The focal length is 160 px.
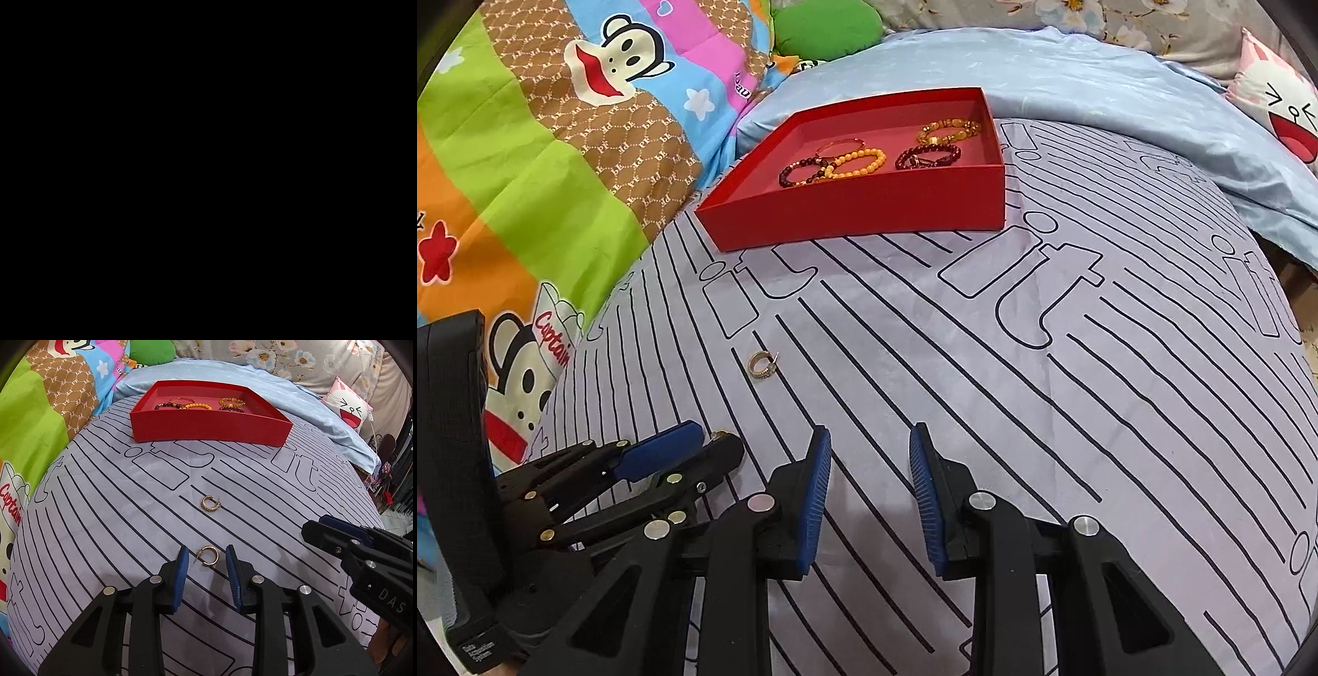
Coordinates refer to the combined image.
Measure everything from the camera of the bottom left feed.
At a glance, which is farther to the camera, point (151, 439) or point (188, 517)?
point (151, 439)

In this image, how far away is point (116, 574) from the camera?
0.108 metres

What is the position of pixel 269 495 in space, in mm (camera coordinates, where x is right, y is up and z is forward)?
(73, 14, 173)

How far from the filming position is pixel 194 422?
0.619 feet

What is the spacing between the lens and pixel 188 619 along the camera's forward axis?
0.317ft

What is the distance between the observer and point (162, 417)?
0.577 ft

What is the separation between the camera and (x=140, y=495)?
0.501 feet

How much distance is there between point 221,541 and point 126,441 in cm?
20.1

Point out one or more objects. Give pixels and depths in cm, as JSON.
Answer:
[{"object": "red box", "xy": [206, 426], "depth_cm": 19.7}, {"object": "striped bedsheet", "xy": [102, 520], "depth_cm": 13.2}]

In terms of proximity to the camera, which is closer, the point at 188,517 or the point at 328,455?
the point at 188,517

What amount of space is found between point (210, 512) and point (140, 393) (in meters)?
0.443

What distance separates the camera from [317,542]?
3.78 inches

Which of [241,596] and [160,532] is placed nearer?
[241,596]

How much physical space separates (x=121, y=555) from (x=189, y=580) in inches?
2.42

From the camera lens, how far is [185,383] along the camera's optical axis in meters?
0.309

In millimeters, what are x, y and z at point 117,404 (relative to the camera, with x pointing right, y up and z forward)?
(-231, 269, 302)

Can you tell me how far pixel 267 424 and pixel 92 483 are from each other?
24.8cm

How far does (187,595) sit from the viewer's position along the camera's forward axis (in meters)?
0.108
